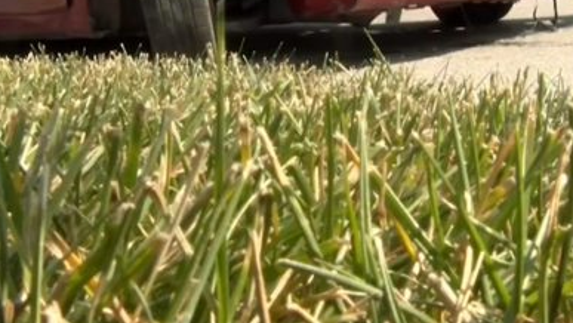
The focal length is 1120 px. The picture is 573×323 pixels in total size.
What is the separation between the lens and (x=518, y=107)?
69.7 inches

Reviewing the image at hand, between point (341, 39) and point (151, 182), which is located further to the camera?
point (341, 39)

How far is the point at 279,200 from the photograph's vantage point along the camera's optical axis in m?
1.15

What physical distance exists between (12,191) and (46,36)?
2945mm

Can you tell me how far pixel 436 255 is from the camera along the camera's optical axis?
106cm

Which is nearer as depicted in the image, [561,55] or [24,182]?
[24,182]

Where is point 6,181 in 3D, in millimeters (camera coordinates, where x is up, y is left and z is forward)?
(-18, 257, 1033)

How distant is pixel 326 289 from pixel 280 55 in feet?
8.55

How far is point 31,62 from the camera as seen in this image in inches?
120

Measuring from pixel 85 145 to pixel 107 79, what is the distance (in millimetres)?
1372

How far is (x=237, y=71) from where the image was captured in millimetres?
2329

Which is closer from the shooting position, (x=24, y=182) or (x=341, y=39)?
(x=24, y=182)

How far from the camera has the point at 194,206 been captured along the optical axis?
0.95m

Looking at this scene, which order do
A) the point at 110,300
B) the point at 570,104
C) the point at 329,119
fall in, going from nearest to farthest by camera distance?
the point at 110,300, the point at 329,119, the point at 570,104

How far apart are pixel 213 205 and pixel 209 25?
2290mm

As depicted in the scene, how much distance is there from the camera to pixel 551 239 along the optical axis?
92 centimetres

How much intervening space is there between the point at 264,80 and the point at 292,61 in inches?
38.6

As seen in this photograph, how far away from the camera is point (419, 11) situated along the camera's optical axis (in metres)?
3.70

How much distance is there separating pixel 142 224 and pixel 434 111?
0.78 meters

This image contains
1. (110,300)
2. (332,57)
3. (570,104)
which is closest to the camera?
(110,300)

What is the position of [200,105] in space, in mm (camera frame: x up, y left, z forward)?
(83, 128, 1669)

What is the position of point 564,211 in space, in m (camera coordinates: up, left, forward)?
(-0.05, -0.29, 1.16)

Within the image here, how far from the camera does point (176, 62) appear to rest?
2.97 metres
